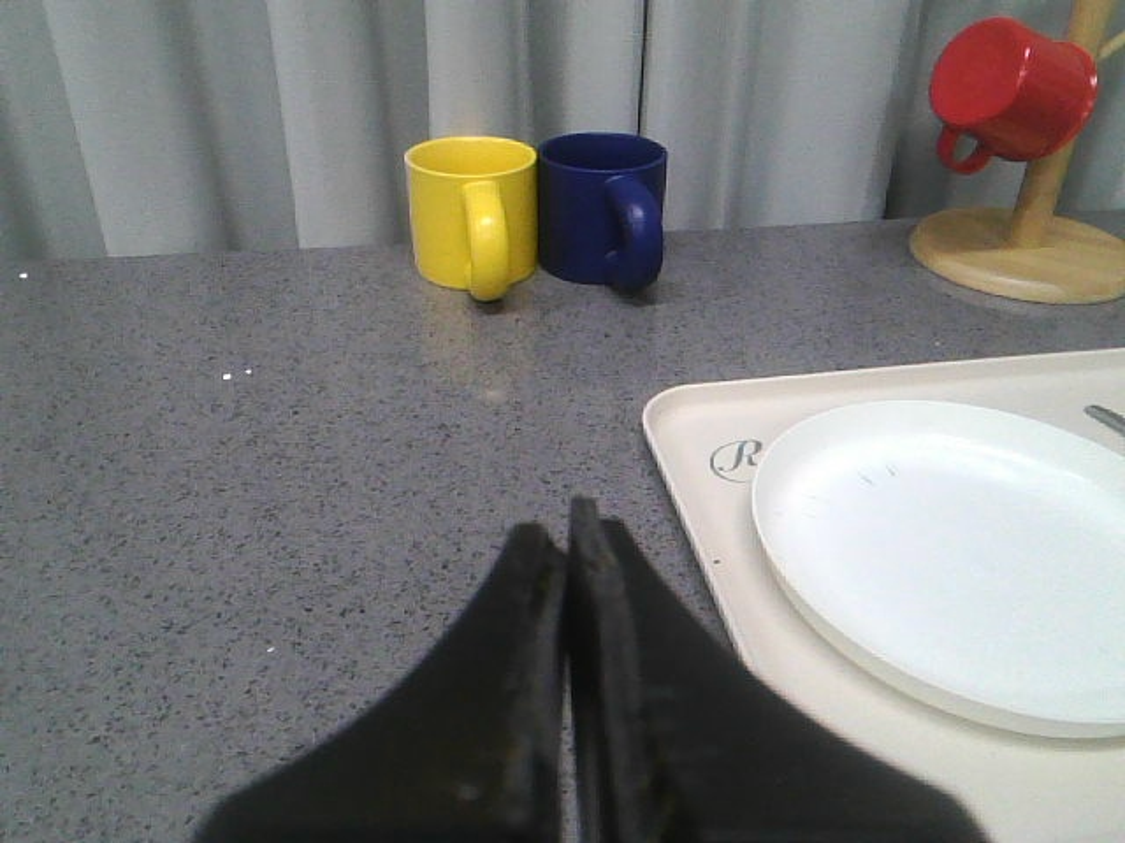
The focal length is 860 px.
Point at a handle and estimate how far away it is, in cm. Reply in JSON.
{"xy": [486, 218], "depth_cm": 52.4}
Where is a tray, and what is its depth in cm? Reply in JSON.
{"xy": [1032, 789], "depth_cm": 27.5}
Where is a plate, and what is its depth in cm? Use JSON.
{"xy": [943, 536], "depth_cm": 37.1}
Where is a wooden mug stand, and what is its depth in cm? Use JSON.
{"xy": [1025, 253], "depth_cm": 60.7}
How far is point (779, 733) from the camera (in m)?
0.069
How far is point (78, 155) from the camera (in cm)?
61.4
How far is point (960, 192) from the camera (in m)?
0.702
